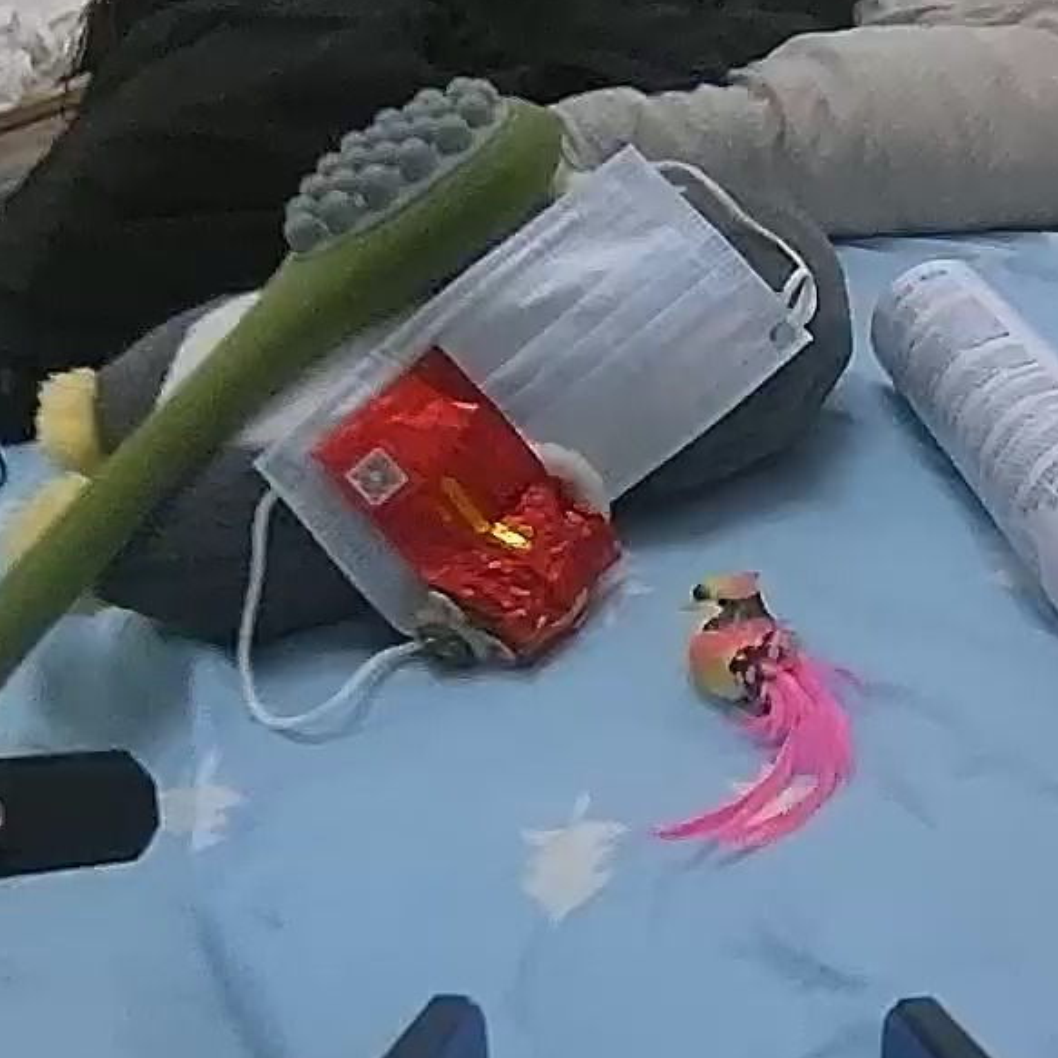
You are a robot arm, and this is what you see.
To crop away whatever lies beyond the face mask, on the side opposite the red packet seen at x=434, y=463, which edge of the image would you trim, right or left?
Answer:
right
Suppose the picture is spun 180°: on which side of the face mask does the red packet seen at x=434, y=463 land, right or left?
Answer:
right
